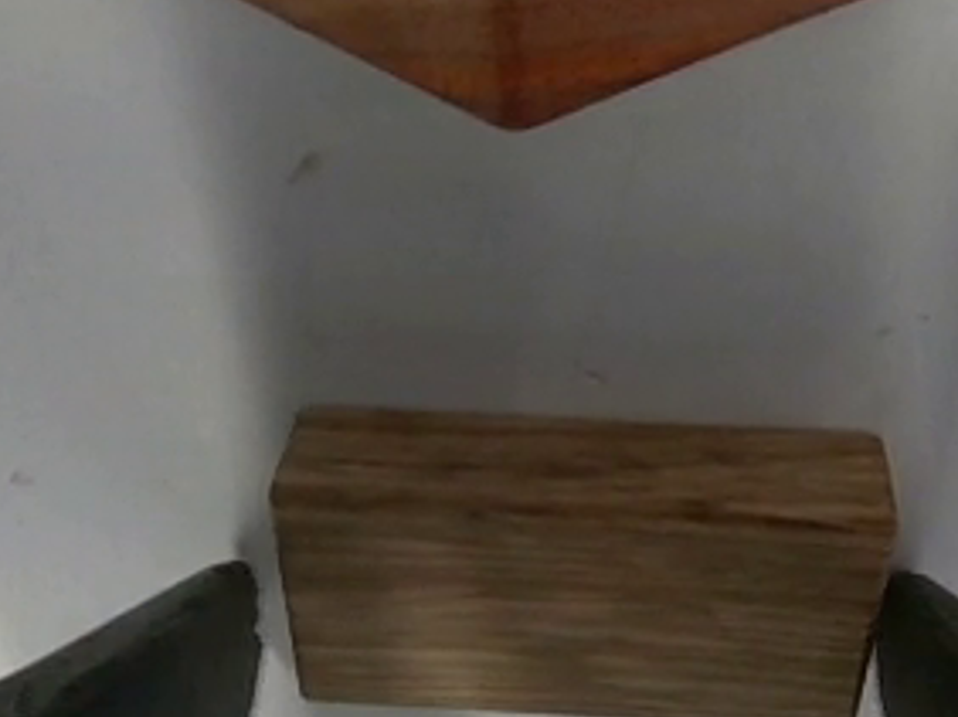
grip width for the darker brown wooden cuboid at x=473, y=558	0.031 meters.
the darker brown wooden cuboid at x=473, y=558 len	0.058 meters.
